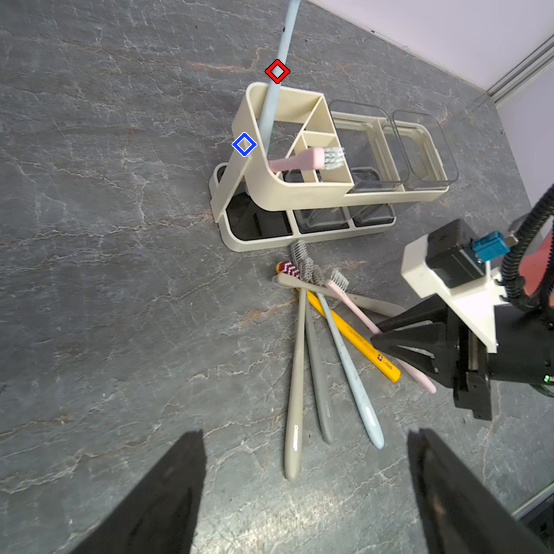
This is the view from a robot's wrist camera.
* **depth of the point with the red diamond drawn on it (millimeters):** 216
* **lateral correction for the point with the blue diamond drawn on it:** left
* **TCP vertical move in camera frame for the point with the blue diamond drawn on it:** up
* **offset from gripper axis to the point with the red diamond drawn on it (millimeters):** left by 17, then up by 107
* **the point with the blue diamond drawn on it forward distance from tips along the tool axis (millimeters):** 175
